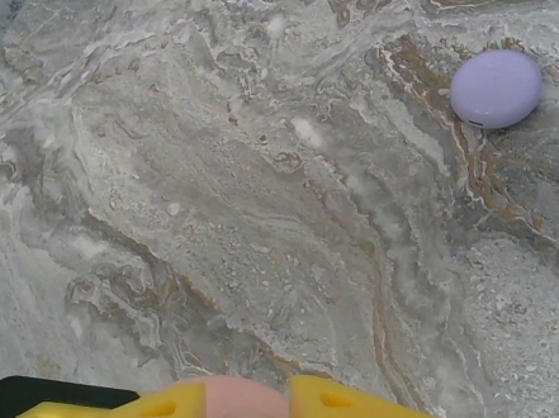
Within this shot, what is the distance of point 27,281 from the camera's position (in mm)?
399

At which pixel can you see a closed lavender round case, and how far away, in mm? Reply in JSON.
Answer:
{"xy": [496, 88], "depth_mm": 295}

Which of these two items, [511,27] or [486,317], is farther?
[511,27]

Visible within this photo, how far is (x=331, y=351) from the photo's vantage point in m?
0.29

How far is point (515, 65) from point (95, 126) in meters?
0.34

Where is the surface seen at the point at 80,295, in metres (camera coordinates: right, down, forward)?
(-0.155, 0.067, 0.372)

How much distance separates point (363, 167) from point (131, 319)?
7.61 inches

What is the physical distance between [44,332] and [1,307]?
0.06 meters

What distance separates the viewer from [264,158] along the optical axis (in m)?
0.36

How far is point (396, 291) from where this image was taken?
29.0 centimetres

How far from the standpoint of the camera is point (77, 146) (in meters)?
0.44

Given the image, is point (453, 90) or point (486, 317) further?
point (453, 90)

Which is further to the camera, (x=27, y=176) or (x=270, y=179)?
(x=27, y=176)

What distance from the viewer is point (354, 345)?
286 millimetres

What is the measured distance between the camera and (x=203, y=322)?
32.6cm

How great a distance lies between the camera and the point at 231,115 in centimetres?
38.8

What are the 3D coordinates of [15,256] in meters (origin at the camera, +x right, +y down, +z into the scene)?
(-0.231, 0.042, 0.416)

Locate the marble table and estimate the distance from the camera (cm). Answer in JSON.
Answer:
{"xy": [254, 164], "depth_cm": 36.2}

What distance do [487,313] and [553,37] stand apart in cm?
17.8
